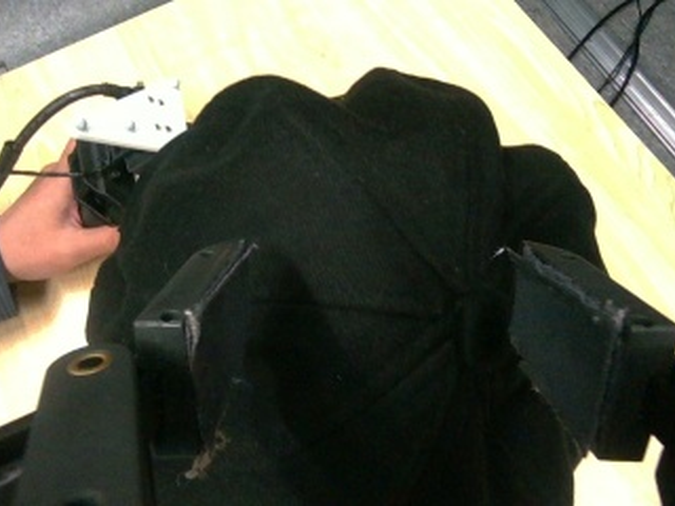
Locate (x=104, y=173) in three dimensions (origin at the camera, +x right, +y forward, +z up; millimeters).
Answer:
(-149, 292, 51)

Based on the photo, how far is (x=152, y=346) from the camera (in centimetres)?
6.8

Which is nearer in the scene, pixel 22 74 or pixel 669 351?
pixel 669 351

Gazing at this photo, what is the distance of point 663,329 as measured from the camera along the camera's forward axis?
2.59 inches

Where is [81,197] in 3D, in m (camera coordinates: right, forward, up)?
(-0.172, 0.305, 0.038)

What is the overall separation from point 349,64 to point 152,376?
1.406ft

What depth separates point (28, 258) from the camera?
0.341 meters

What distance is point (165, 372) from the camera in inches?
2.70

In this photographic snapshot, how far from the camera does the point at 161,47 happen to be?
17.80 inches

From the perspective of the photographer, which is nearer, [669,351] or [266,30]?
[669,351]

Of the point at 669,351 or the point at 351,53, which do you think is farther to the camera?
the point at 351,53

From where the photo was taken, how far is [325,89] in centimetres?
43.7

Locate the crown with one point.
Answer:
(353, 211)

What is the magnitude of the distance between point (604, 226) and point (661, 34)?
131.2cm

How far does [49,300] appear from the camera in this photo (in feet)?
1.218

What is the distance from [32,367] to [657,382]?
16.24 inches

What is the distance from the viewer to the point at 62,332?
1.195 ft

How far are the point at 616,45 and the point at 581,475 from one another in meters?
1.404
